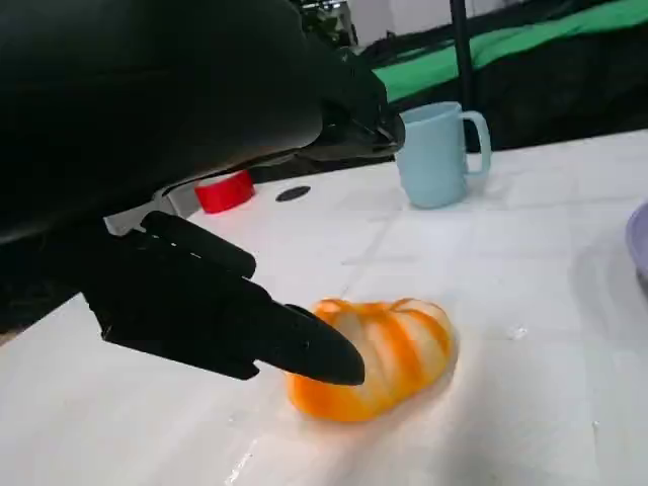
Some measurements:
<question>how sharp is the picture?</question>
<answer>a bit soft and blurry</answer>
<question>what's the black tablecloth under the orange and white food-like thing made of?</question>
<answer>the surface under it is white, not black, and i can't tell for sure what it's made of.</answer>
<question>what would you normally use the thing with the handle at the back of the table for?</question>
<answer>it's a mug, so it's normally used for drinking things like coffee or tea.</answer>
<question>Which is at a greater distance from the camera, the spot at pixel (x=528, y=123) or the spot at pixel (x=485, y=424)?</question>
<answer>the spot at pixel (x=528, y=123)</answer>
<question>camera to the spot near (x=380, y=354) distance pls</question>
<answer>approx. 201 millimetres</answer>
